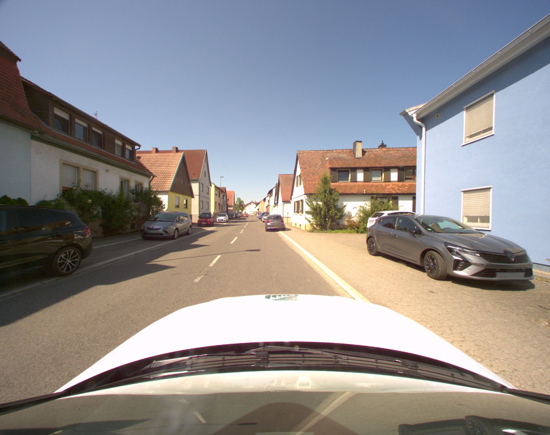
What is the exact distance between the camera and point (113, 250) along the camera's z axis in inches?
320

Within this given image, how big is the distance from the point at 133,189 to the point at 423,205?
17843mm

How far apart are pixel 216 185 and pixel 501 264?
4396cm

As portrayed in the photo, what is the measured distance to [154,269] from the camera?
5.69 m

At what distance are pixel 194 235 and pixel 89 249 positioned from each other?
865 cm

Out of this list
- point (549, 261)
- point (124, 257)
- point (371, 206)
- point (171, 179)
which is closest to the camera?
point (549, 261)

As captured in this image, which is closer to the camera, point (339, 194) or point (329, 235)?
point (329, 235)

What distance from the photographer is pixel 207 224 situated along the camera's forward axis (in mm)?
23516

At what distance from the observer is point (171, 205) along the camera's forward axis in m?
21.6

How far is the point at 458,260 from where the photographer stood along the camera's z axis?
413cm

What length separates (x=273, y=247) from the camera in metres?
9.03

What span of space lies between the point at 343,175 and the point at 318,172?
282cm

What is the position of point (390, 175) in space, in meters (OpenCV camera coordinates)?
(9.39, -3.36, 17.28)

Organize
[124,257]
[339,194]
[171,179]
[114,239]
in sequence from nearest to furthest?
[124,257] → [114,239] → [339,194] → [171,179]

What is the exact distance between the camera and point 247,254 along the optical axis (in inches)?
298

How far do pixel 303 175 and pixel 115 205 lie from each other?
13997 millimetres

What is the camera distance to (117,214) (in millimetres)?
12052

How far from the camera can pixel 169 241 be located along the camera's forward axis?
11.1m

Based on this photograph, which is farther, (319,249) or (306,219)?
(306,219)

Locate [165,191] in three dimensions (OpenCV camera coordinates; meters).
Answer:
(-11.31, -2.43, 20.61)

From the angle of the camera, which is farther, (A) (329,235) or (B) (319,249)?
(A) (329,235)

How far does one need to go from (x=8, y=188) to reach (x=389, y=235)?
13.4 meters

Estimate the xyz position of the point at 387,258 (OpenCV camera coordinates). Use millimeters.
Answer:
(3377, 1296, 6396)
